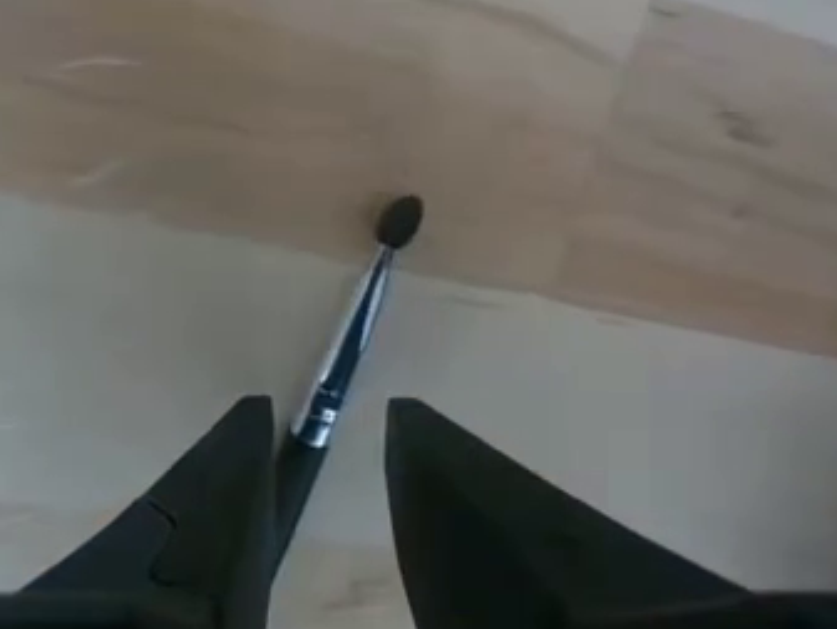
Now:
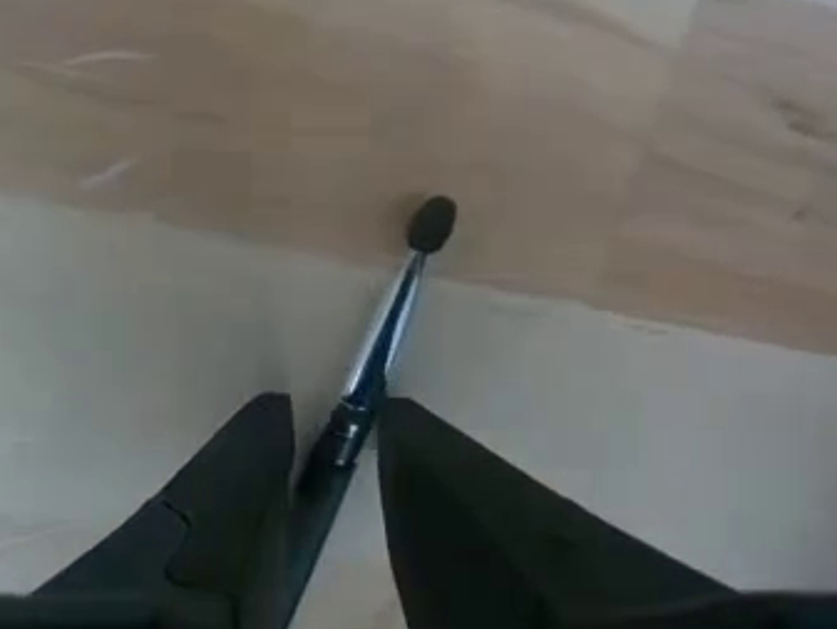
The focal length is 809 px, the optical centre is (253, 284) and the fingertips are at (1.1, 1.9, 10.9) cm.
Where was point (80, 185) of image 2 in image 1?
[72, 184]
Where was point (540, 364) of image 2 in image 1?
[499, 350]
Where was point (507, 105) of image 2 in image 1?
[470, 112]
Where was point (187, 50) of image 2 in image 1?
[175, 60]
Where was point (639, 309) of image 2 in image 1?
[592, 301]
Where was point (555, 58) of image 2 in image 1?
[514, 69]
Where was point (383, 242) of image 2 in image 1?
[354, 238]
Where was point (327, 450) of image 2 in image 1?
[303, 434]
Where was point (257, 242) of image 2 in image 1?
[239, 240]
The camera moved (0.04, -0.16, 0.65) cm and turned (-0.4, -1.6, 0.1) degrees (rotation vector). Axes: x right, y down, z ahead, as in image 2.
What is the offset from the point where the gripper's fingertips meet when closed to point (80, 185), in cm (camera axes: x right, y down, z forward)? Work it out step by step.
Same point in image 1: (72, 184)
Lens distortion: small
Without the rotation = (72, 184) rotated by (0.4, 1.6, -0.1) degrees = (95, 179)
Shift in x = 95 - 80 = 15 px
Pixels from centre = 95 - 253 = -158 px
Depth = (focal length × move right - pixels from centre × move ahead) / shift = (809 × 0.04 - (-158) × 0.65) / 15 = (32.36 - (-102.7)) / 15 = 135.06 / 15 = 9.0 cm
Right of the camera = (x - centre x) × depth / focal length = (80 - 253) × 9.0 / 809 = -1.9 cm
Down from the camera = (y - centre y) × depth / focal length = (185 - 284) × 9.0 / 809 = -1.1 cm
Offset = (right, down, depth) - fingertips = (-1.9, -1.1, 9.0) - (1.1, 1.9, 10.9) = (-3.0, -3.0, -1.9) cm
Would the fingertips close on that exact spot? no
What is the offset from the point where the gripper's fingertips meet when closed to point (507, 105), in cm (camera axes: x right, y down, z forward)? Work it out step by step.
Same point in image 1: (470, 112)
Lens distortion: small
Without the rotation = (470, 112) rotated by (0.4, 1.6, -0.1) degrees = (494, 104)
Shift in x = 494 - 507 = -13 px
Pixels from centre = 494 - 253 = 241 px
Depth = (focal length × move right - pixels from centre × move ahead) / shift = (809 × 0.04 - 241 × 0.65) / (-13) = (32.36 - 156.65) / (-13) = -124.29 / (-13) = 9.6 cm
Right of the camera = (x - centre x) × depth / focal length = (507 - 253) × 9.6 / 809 = 3.0 cm
Down from the camera = (y - centre y) × depth / focal length = (105 - 284) × 9.6 / 809 = -2.1 cm
Offset = (right, down, depth) - fingertips = (3.0, -2.1, 9.6) - (1.1, 1.9, 10.9) = (1.9, -4.0, -1.3) cm
Would the fingertips close on that exact spot? no
